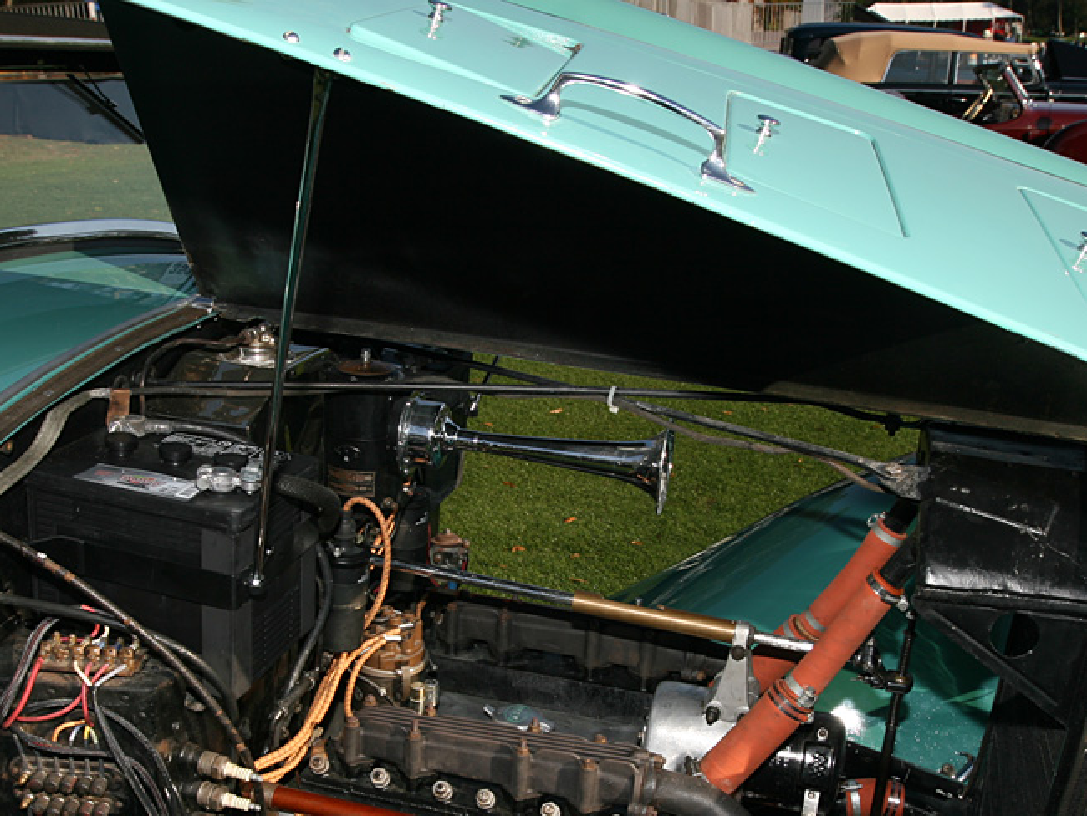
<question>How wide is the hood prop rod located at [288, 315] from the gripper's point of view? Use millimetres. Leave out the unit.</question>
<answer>9</answer>
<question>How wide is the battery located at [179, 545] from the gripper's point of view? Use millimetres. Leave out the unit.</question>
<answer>202</answer>
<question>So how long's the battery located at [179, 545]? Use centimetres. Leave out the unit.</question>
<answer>30.8</answer>
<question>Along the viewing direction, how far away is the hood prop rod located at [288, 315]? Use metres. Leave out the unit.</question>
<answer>1.442</answer>
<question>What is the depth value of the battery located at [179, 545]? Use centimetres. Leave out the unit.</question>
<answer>147.6</answer>
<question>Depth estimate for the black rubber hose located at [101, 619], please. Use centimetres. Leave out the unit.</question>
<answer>147.2</answer>
